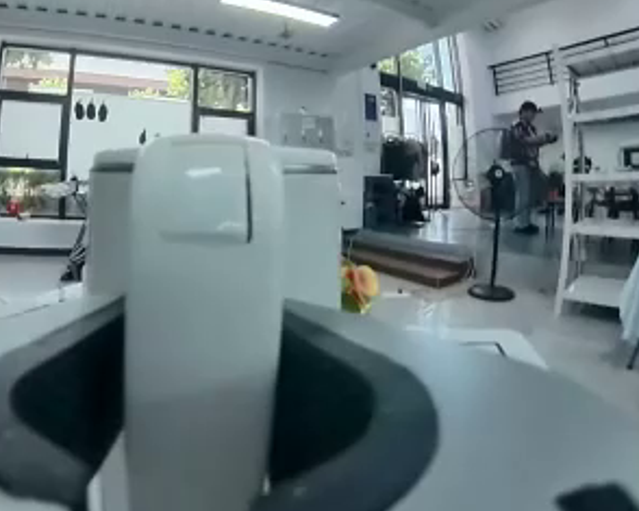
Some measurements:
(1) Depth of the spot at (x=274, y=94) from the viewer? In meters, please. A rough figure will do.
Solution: The camera is 4.01 meters from the spot at (x=274, y=94).
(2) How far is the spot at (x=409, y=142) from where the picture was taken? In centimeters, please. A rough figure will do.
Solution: Depth: 504 centimeters.
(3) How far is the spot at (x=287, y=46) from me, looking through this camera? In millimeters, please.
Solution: It's 3886 millimeters away.
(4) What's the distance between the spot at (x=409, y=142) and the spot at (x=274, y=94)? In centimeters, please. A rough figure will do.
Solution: ~225 centimeters
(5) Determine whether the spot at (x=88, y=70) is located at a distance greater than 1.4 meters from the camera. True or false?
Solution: True
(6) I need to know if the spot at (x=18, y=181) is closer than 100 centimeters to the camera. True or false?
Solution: False
